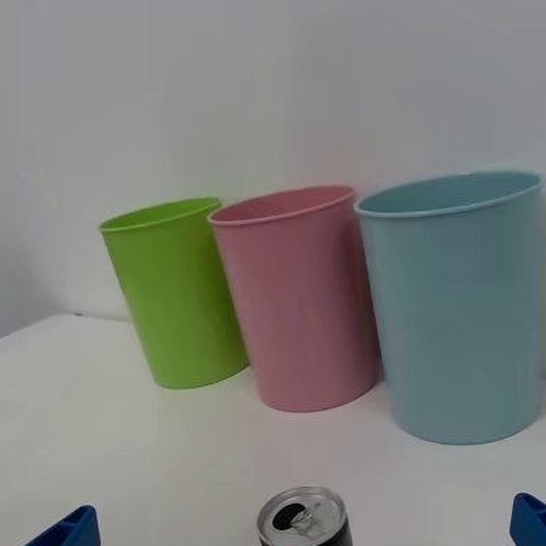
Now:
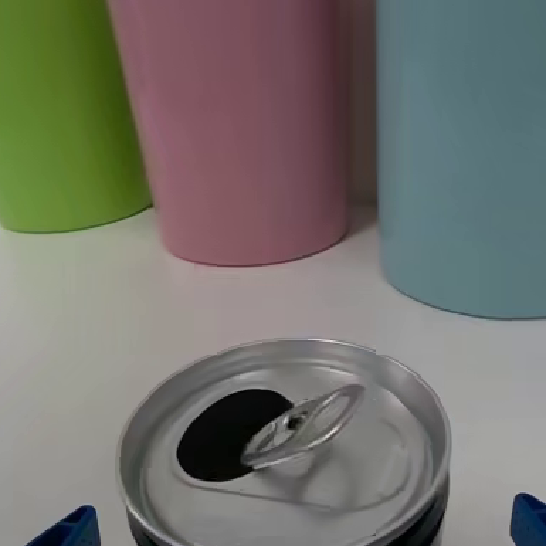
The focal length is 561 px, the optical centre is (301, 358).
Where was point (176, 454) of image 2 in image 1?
[272, 522]
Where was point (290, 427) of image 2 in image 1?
[303, 514]
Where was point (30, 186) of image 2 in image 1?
[174, 362]
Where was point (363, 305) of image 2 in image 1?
[377, 438]
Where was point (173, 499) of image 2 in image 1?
[272, 534]
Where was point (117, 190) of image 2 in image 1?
[226, 359]
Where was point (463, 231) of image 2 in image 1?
[425, 398]
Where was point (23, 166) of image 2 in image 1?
[171, 351]
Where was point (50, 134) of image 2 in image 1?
[187, 331]
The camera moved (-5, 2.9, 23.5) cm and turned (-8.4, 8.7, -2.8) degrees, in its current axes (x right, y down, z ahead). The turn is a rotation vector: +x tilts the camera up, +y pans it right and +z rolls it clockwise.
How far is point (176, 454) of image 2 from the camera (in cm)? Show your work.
In image 1: (272, 522)
Lens distortion: small
Corrected for the turn = (272, 522) rotated by (8.4, -8.7, 2.8) degrees = (181, 434)
Disparity in y = 434 − 454 = -20 px
Pixels from centre = 434 − 358 = 76 px
Depth = (focal length × move down − pixels from centre × move ahead) / disparity = (561 × 2.9 − 76 × 23.5) / (-20) = (1626.9 − 1786) / (-20) = -159.1 / (-20) = 8.0 cm
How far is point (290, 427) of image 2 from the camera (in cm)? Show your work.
In image 1: (303, 514)
Lens distortion: small
Corrected for the turn = (303, 514) rotated by (8.4, -8.7, 2.8) degrees = (213, 427)
Disparity in x = 213 − 290 = -77 px
Pixels from centre = 213 − 301 = -88 px
Depth = (focal length × move right − pixels from centre × move ahead) / disparity = (561 × (-5) − (-88) × 23.5) / (-77) = (-2805 − (-2068)) / (-77) = -737 / (-77) = 9.6 cm
